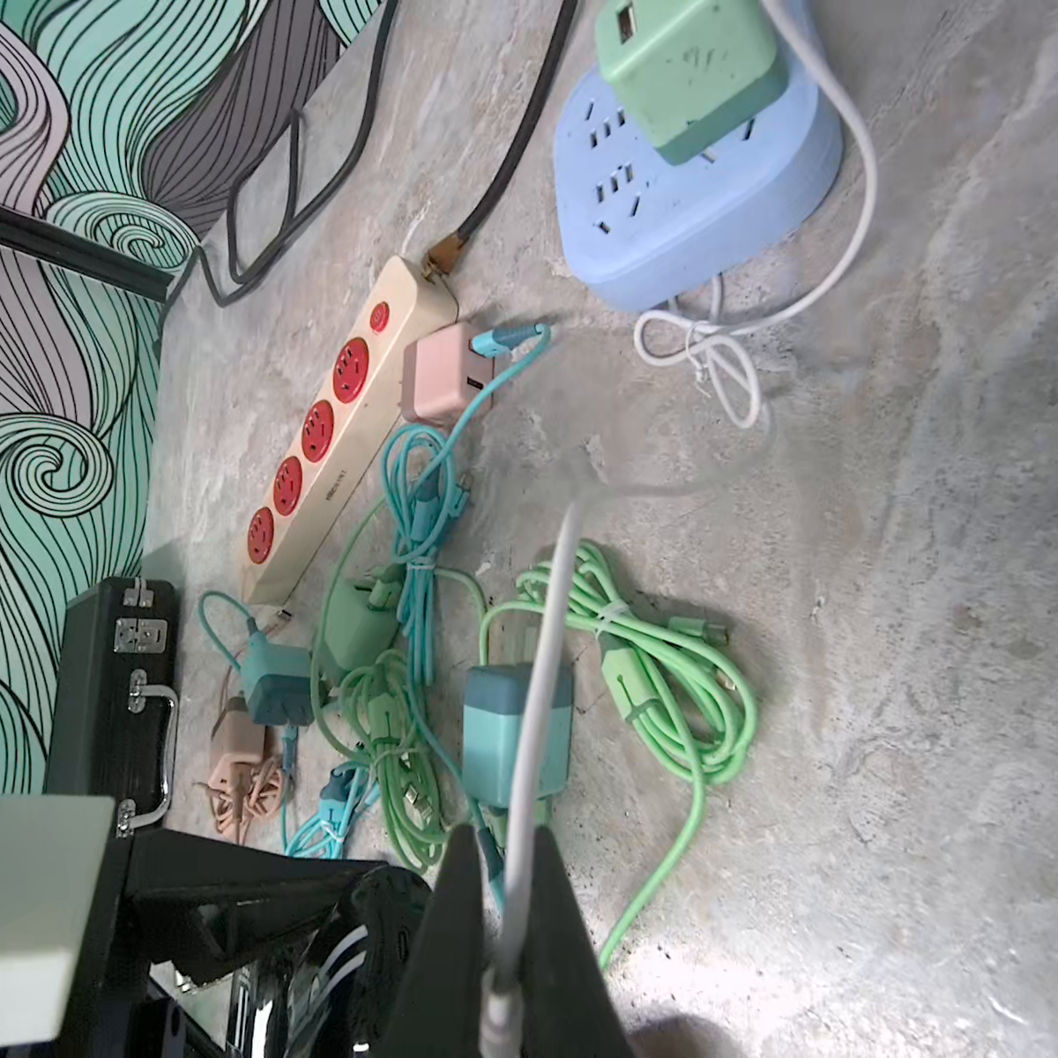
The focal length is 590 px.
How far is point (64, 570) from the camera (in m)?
0.698
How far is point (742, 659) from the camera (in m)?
0.204
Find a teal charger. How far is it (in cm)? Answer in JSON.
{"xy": [494, 696], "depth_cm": 22.7}
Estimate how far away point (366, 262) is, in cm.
42.1
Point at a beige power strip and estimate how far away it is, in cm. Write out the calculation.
Location: (347, 424)
Edges: (248, 602), (425, 282)
Span in pixels = sqrt((425 - 248)^2 + (602 - 282)^2) = 366 px
True span: about 23.6 cm
Distance from the camera = focal length * true span / span in pixels = 590 * 23.6 / 366 = 38.0 cm
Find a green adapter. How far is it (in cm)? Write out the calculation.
Location: (688, 56)
Edges: (607, 82), (786, 82)
Span in pixels = 786 - 607 = 179 px
True span: about 5.5 cm
Distance from the camera = focal length * true span / span in pixels = 590 * 5.5 / 179 = 18.1 cm
